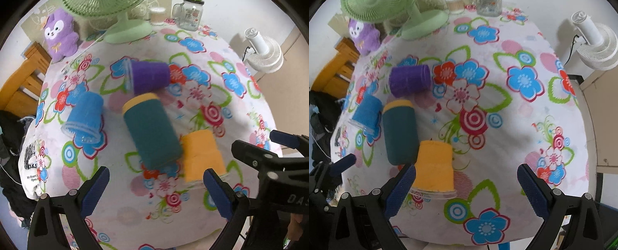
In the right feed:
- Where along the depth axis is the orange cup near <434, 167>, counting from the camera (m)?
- Close to 0.175 metres.
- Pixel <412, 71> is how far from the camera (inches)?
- I'd say 8.2 inches.
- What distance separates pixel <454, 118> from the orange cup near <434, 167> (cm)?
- I'd say 9.7 centimetres.
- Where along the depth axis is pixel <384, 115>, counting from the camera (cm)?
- Maybe 20.1 centimetres.
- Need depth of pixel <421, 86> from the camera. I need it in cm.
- About 22.6 centimetres.
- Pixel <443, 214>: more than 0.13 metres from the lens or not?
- Yes.
